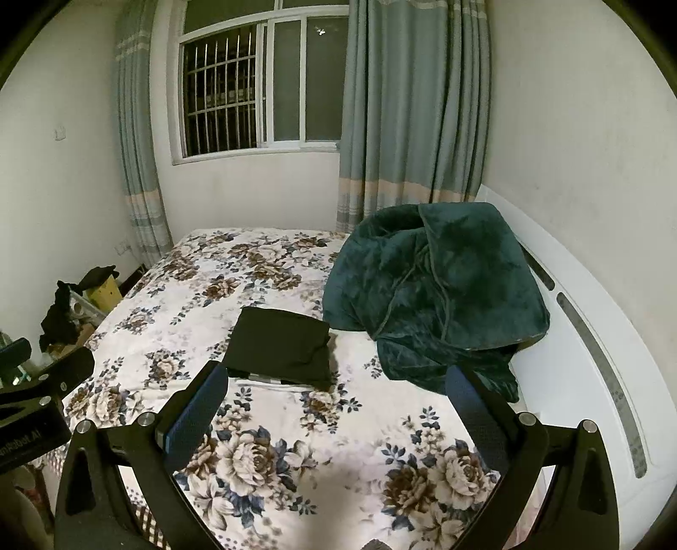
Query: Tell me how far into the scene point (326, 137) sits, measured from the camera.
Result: 1.58 m.
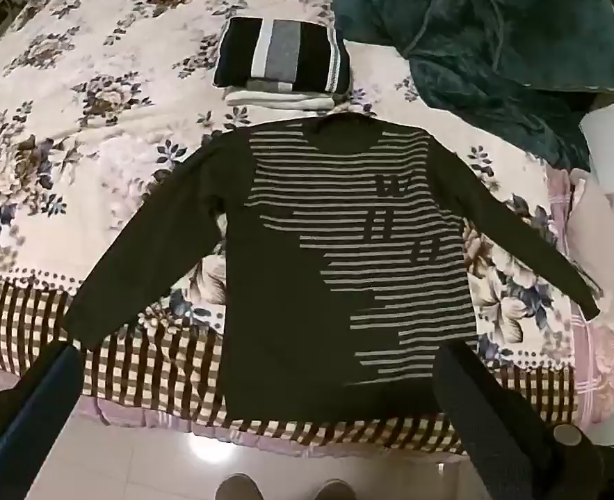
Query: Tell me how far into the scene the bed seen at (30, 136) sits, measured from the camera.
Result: 0.83 m.
